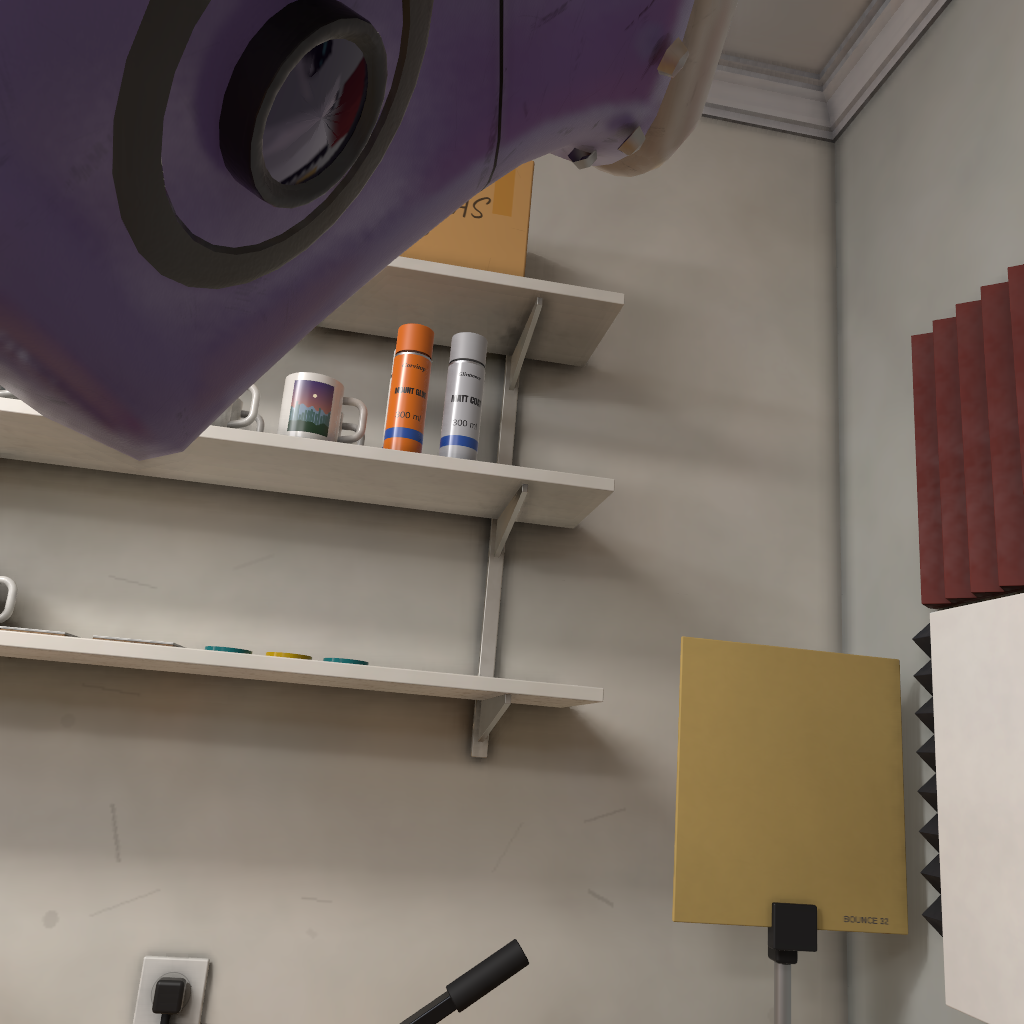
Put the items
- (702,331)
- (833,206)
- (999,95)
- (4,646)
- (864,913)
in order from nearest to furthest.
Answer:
(4,646), (864,913), (999,95), (702,331), (833,206)

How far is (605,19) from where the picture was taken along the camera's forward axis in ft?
0.544

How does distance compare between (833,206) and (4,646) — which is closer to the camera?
(4,646)

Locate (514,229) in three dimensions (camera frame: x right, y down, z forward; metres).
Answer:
(0.004, -0.409, 1.286)

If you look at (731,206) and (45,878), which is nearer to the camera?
(45,878)

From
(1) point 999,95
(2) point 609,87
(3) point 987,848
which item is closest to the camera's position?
(2) point 609,87

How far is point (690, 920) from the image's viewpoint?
43.52 inches

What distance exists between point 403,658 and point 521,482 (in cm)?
34.4

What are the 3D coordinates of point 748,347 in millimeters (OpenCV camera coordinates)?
(419, -291, 1575)

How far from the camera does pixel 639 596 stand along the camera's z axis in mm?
1427

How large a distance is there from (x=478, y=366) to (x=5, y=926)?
3.178ft

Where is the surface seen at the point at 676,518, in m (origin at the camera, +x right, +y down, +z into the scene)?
(0.272, 0.011, 1.471)

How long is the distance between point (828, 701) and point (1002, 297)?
575 mm

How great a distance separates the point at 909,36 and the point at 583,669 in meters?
1.176

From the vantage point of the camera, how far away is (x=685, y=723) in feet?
3.821

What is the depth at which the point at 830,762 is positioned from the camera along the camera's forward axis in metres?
1.187

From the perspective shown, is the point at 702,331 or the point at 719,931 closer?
the point at 719,931

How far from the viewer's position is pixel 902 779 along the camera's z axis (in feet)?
3.935

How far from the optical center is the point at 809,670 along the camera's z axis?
121.3cm

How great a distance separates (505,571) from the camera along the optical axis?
55.02 inches

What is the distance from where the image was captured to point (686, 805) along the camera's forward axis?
113.9cm

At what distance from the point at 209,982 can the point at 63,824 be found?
0.289 meters

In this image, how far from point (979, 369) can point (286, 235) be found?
124.6 centimetres
